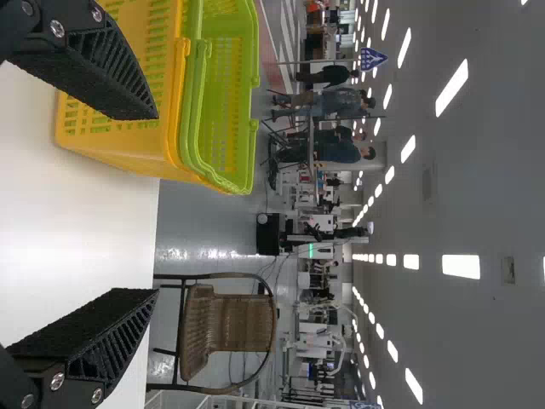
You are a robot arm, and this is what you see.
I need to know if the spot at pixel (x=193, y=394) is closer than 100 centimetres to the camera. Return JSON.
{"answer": false}

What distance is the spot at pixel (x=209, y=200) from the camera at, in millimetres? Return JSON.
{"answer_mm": 2968}

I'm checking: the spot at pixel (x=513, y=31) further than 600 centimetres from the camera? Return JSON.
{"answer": false}

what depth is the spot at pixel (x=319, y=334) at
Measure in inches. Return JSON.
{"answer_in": 285.3}

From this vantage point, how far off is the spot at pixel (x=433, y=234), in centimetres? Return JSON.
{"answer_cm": 524.3}

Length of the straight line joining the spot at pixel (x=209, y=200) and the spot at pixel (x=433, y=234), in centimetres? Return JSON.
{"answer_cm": 383.4}

